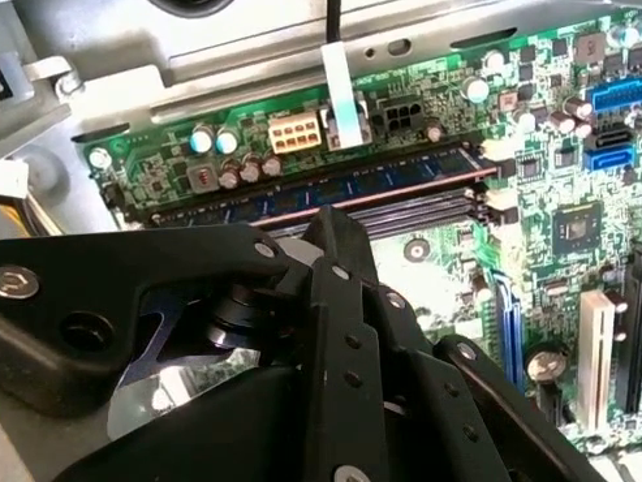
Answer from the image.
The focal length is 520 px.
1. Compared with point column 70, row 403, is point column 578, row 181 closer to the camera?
No
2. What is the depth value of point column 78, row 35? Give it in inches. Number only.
7.8
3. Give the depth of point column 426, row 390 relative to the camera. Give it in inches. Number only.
3.5
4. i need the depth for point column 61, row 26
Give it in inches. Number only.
7.7
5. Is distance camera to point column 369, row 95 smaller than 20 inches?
Yes
